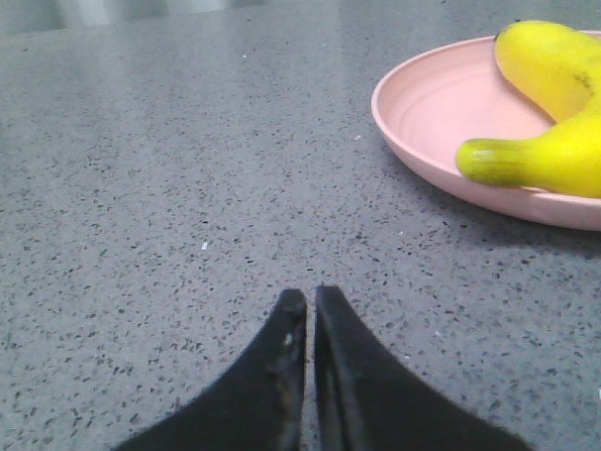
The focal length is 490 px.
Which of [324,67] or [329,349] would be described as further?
[324,67]

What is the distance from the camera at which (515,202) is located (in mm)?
181

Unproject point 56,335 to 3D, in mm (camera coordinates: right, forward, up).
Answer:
(-89, 184, -40)

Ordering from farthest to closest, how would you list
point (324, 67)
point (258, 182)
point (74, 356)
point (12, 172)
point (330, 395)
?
point (324, 67) > point (12, 172) > point (258, 182) > point (74, 356) > point (330, 395)

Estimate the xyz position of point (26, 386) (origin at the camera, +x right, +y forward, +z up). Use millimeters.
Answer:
(-91, 167, -53)

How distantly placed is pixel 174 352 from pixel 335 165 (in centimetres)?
13.6

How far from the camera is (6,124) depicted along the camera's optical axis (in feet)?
1.175

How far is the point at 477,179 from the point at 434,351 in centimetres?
6.1

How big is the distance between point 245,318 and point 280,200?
7.7 centimetres

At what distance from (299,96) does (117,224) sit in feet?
0.555

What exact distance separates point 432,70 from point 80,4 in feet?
1.646

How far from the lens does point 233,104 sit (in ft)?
1.147

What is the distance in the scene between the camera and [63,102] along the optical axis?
1.258 ft

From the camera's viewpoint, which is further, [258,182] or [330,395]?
[258,182]

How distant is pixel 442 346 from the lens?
0.536 ft

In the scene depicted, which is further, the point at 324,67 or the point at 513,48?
the point at 324,67

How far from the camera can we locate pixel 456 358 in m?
0.159

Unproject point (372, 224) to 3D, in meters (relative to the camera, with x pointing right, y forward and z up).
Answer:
(0.033, 0.219, 0.000)

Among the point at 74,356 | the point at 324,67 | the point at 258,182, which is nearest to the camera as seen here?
the point at 74,356

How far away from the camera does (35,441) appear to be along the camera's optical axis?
15.1cm

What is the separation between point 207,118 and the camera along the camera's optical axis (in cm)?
33.4

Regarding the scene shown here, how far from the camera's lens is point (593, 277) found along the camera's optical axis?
0.597 feet

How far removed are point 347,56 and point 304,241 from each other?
251 mm
